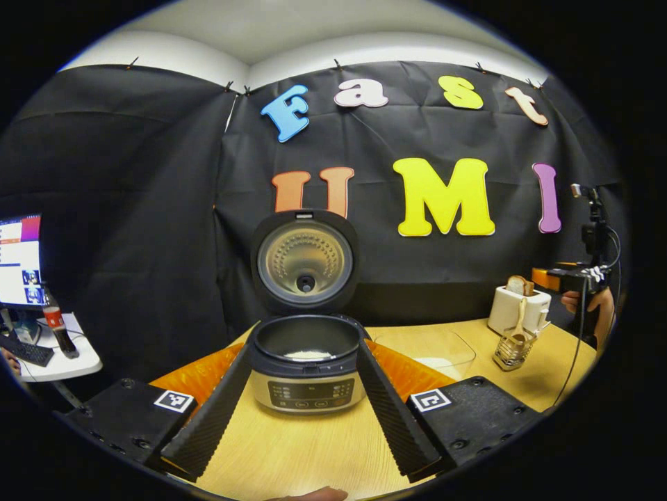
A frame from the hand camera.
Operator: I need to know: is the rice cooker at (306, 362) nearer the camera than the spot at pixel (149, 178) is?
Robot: yes
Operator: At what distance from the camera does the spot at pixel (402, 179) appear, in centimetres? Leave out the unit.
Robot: 65.8
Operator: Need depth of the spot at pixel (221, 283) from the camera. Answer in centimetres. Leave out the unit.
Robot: 79.9
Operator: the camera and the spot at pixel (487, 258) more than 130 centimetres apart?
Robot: no
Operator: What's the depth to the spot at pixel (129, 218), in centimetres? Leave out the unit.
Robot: 51.7
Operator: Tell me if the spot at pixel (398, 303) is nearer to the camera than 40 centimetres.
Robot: no
